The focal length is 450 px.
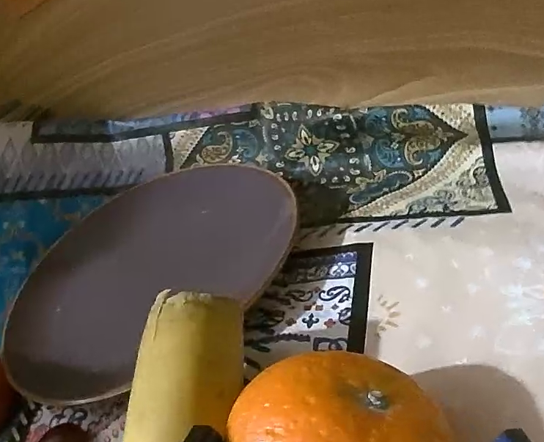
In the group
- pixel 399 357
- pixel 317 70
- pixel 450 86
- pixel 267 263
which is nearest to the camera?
pixel 399 357

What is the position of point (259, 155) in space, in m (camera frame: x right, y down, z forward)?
(-0.010, -0.051, 0.348)

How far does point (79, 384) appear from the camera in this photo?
0.20 meters

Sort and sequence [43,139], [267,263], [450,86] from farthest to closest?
1. [43,139]
2. [450,86]
3. [267,263]

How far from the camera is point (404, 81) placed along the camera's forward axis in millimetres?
302

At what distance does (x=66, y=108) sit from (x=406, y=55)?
30.4 cm

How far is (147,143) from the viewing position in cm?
36.8

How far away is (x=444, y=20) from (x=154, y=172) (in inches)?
9.72

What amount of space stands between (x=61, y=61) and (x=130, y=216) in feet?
0.59

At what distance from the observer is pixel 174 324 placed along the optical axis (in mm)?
146

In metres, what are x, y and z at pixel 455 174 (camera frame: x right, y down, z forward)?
(0.117, -0.034, 0.279)

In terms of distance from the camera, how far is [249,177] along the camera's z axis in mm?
293

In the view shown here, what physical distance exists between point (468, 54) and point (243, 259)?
0.656ft

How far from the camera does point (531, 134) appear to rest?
0.813ft

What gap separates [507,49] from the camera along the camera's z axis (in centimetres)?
26.1

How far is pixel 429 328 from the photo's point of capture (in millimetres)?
171

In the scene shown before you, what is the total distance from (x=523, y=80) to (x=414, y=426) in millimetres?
270

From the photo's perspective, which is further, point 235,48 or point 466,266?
point 235,48

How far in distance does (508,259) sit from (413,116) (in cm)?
12.0

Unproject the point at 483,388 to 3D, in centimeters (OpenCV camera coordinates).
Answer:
(7.4, 5.7, 13.9)

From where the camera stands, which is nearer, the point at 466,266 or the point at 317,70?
the point at 466,266

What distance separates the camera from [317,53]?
0.31 metres

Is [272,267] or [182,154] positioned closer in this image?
[272,267]
